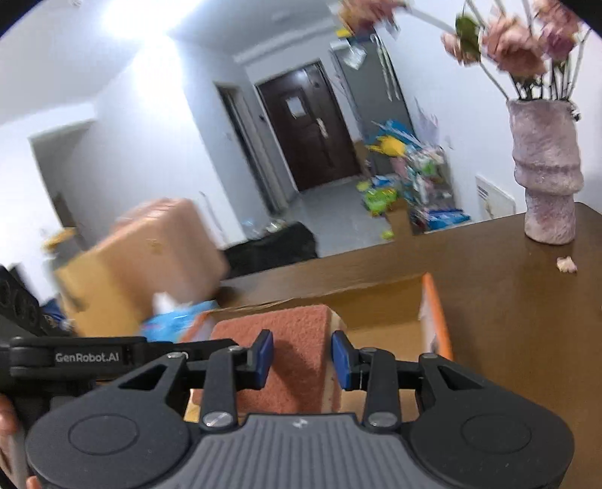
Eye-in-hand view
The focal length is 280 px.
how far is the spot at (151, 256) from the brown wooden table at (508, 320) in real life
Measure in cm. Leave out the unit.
61.1

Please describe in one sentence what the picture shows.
A black gripper is positioned over an open cardboard box on a brown table, with a vase of flowers to the right and a room with a dark door in the background.

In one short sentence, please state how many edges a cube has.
A cube has twelve edges.

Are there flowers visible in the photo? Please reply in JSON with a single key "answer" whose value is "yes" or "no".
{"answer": "yes"}

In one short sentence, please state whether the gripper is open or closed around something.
The gripper's jaws are partly open, with a reddish-brown object between them.

